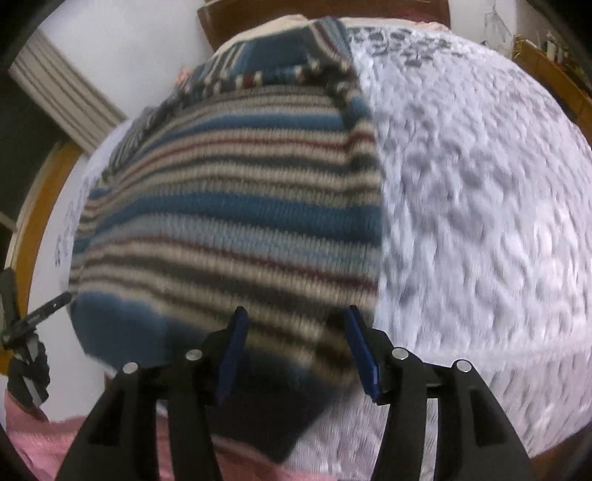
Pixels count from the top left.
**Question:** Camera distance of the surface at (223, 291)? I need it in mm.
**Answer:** ~148 millimetres

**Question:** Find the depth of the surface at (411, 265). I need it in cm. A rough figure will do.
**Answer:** ~13 centimetres

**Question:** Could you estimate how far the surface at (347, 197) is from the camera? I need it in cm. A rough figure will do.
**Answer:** ~16 centimetres

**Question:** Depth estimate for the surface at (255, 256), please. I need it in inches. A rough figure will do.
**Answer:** ~6 inches

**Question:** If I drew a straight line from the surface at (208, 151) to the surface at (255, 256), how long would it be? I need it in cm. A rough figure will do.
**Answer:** ~12 centimetres

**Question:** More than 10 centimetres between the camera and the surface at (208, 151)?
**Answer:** Yes

